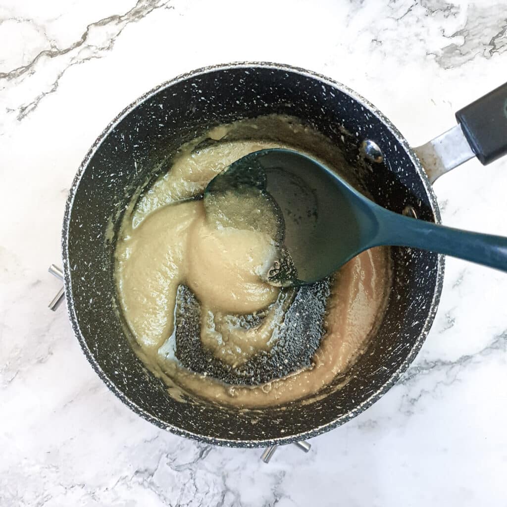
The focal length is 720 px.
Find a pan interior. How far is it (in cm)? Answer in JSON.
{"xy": [145, 162], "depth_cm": 33.7}
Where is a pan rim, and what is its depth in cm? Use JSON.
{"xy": [250, 441], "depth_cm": 29.3}
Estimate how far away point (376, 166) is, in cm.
32.2
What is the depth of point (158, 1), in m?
0.345
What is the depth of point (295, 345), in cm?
33.8
